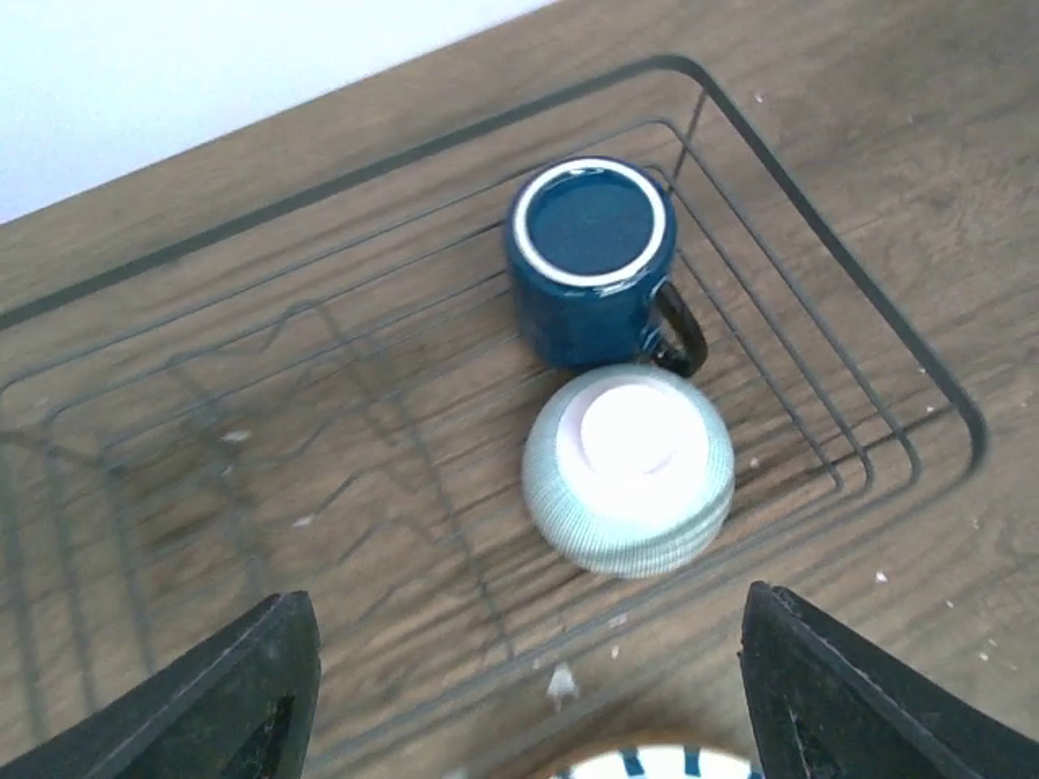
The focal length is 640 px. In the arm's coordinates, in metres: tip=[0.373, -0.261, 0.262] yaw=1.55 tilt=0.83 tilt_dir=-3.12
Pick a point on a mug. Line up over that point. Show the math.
Mug: pixel (590, 226)
Where the gripper would land: (554, 651)
Gap right in the image ≈ 0.023 m
Gap up in the image ≈ 0.185 m
Image right, in the arm's axes = (cos(yaw), sin(yaw)) = (cos(1.55), sin(1.55)) = (0.021, 1.000)
Image up, in the arm's axes = (-sin(yaw), cos(yaw)) = (-1.000, 0.021)
Move = gap right × image right + gap up × image up = 0.023 × (0.021, 1.000) + 0.185 × (-1.000, 0.021) = (-0.185, 0.027) m
New position = tip + move = (0.373, -0.261) + (-0.185, 0.027) = (0.188, -0.234) m
Length of the move = √((-0.185)² + 0.027²) = 0.187 m
Lined up before moving (within 0.02 m)? 0.187 ≥ 0.02, so no
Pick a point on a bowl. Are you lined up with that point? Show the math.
Bowl: pixel (629, 461)
Where the gripper would land: (554, 651)
Gap right in the image ≈ 0.036 m
Gap up in the image ≈ 0.078 m
Image right, in the arm's axes = (cos(yaw), sin(yaw)) = (cos(1.55), sin(1.55)) = (0.021, 1.000)
Image up, in the arm's axes = (-sin(yaw), cos(yaw)) = (-1.000, 0.021)
Move = gap right × image right + gap up × image up = 0.036 × (0.021, 1.000) + 0.078 × (-1.000, 0.021) = (-0.077, 0.038) m
New position = tip + move = (0.373, -0.261) + (-0.077, 0.038) = (0.296, -0.223) m
Length of the move = √((-0.077)² + 0.038²) = 0.086 m
Lined up (within 0.02 m)? 0.086 ≥ 0.02, so no
